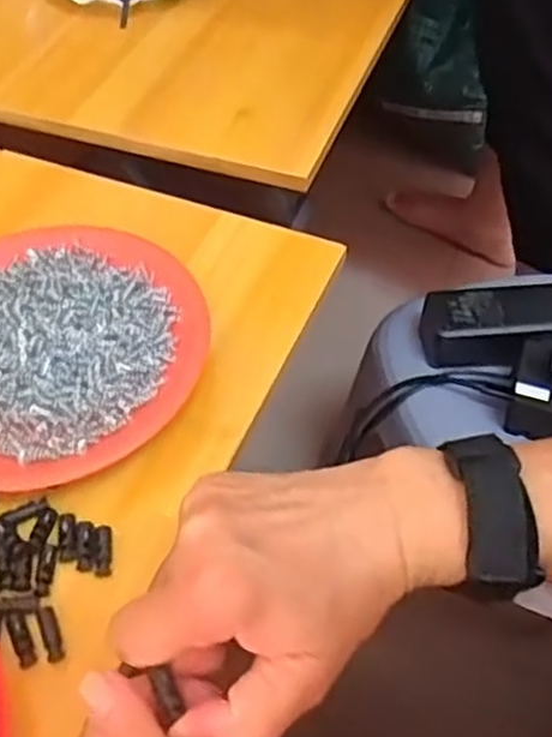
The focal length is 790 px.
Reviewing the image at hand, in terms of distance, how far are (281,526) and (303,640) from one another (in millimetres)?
39

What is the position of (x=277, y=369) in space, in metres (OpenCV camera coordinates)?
(0.000, 0.000, 0.494)

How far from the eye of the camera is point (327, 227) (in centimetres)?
127.9

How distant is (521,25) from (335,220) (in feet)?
1.887

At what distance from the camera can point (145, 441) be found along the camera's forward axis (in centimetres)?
44.3

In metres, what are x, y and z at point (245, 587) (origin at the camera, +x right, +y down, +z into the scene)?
(-0.011, 0.076, 0.288)

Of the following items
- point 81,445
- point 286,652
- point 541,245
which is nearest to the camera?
point 286,652

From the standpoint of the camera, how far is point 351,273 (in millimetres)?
1269

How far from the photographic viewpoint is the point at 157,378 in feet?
1.519

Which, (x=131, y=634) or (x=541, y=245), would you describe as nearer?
(x=131, y=634)

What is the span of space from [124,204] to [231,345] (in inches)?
6.81

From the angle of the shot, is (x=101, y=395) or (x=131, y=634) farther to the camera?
(x=101, y=395)

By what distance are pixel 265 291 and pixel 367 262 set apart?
0.778 metres

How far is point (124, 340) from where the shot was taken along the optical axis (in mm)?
472

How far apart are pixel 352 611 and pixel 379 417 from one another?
45.0 centimetres

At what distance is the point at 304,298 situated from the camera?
526 mm

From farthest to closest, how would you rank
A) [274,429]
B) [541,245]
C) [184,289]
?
[274,429] > [541,245] > [184,289]

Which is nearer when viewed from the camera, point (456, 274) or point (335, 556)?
point (335, 556)

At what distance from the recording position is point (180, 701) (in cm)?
29.8

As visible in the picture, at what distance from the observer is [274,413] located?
1145 mm

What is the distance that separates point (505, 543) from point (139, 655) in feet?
0.462

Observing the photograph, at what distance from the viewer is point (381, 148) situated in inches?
54.38

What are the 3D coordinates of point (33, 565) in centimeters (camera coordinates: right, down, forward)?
(-12.1, 9.7, 39.8)
